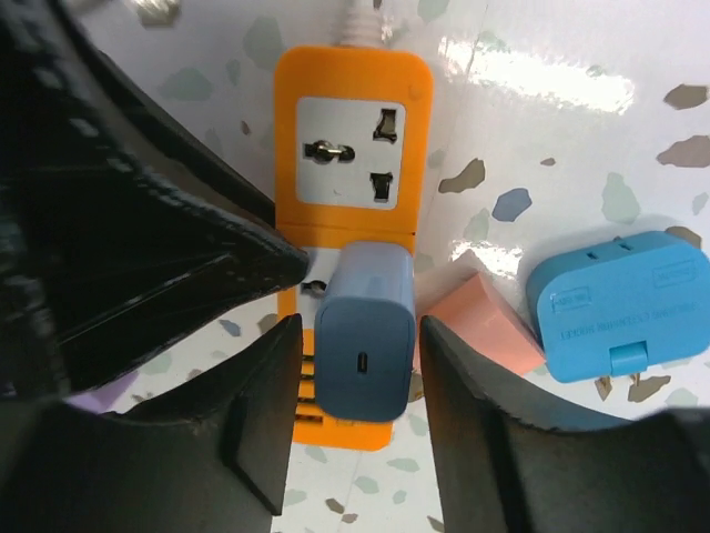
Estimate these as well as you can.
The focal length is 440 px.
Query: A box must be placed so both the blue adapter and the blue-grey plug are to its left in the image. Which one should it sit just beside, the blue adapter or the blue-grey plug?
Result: The blue adapter
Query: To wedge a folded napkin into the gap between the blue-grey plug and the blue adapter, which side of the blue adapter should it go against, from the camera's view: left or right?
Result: Left
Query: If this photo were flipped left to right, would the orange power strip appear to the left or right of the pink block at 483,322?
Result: Right
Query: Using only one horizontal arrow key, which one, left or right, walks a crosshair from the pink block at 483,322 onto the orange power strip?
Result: Left
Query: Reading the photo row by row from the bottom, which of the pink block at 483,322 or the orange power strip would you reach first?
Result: The pink block
